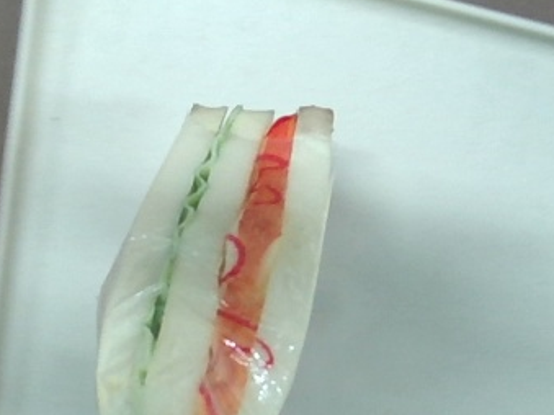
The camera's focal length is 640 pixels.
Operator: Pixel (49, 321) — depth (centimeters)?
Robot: 29.0
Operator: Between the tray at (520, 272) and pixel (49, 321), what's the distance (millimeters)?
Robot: 218
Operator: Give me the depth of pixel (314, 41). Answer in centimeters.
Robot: 26.9
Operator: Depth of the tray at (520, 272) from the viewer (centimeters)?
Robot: 28.9
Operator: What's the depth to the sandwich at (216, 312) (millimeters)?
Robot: 137
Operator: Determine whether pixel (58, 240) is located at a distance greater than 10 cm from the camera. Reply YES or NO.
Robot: YES
